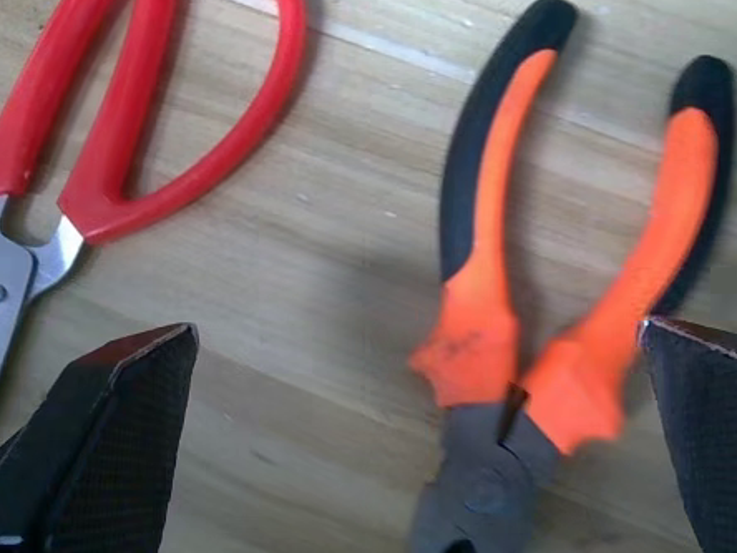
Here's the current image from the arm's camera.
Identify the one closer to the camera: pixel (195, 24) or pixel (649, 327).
pixel (649, 327)
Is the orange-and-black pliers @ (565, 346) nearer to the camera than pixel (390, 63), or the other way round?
orange-and-black pliers @ (565, 346)
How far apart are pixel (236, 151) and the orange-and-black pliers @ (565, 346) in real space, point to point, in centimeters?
8.1
